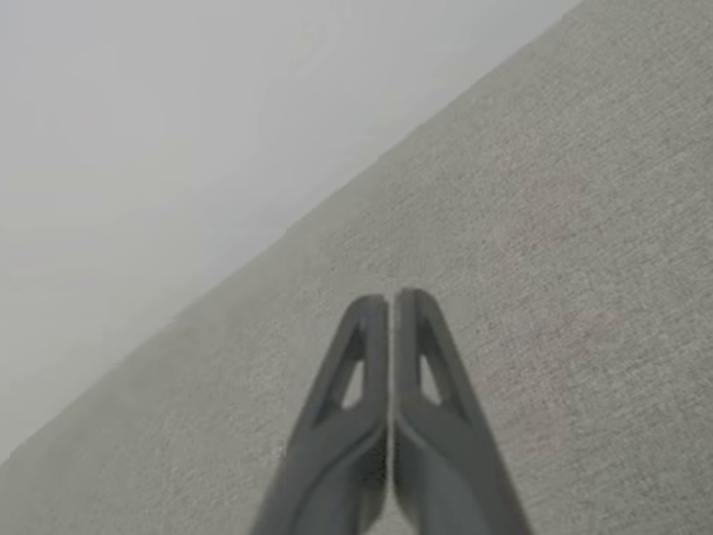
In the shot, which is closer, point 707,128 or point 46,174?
point 707,128

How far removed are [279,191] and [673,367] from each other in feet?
1.68

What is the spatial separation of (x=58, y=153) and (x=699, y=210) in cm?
57.8

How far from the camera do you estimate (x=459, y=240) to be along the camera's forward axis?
31.7 cm

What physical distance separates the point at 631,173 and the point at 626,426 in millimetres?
102

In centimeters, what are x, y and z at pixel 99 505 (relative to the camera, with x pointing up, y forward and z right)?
(-13.1, 41.7, -14.3)

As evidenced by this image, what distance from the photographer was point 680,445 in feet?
0.64

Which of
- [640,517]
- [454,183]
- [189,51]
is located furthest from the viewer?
[189,51]

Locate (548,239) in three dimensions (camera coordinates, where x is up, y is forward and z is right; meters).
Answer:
(0.011, 0.276, 0.074)

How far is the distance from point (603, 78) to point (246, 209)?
43.3 cm

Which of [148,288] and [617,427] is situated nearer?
[617,427]

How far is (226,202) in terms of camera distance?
68.7 centimetres

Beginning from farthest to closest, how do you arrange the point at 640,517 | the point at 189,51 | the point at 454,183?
1. the point at 189,51
2. the point at 454,183
3. the point at 640,517

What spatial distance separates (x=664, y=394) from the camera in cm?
20.6

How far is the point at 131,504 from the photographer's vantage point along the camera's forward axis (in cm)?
38.6

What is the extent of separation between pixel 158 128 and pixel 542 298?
47.3 cm

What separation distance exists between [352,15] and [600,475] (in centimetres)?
47.0

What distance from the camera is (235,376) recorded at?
0.39m

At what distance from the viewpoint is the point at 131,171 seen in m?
0.67

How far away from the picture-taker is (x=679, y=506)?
7.41 inches

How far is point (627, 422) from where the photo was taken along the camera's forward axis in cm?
21.0

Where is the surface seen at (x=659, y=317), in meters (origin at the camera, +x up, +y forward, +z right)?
(-0.015, 0.220, 0.093)

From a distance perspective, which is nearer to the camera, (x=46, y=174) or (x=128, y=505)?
(x=128, y=505)
